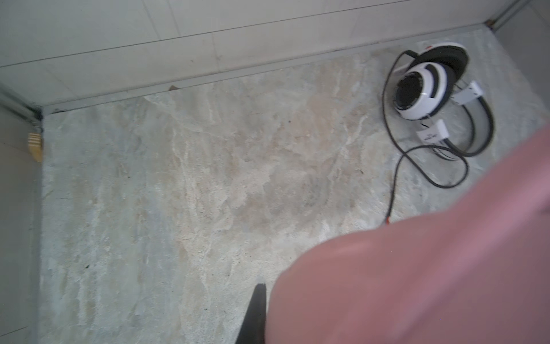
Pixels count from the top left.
Question: What's the camera's distance to the spot at pixel (281, 223) in centimetres?
Answer: 35

Question: What's the camera's distance to the white-and-black headphones seen at (425, 86) in centimetres?
Answer: 35

Question: What's the camera's distance to the spot at pixel (204, 246) in centimetres?
Answer: 34

